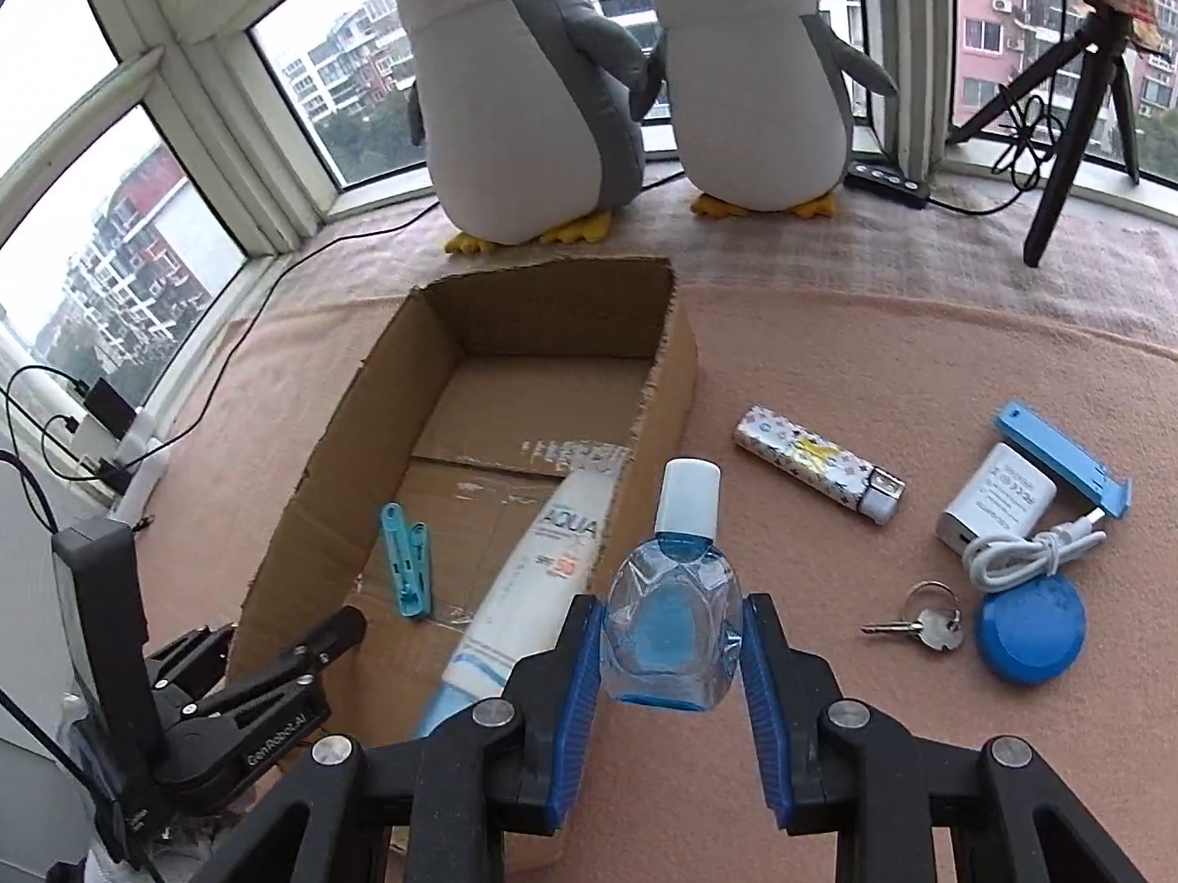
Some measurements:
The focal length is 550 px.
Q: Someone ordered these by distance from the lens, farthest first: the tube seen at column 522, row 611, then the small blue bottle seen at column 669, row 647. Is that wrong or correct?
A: correct
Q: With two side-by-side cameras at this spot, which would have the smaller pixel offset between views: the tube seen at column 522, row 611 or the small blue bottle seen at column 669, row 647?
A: the tube
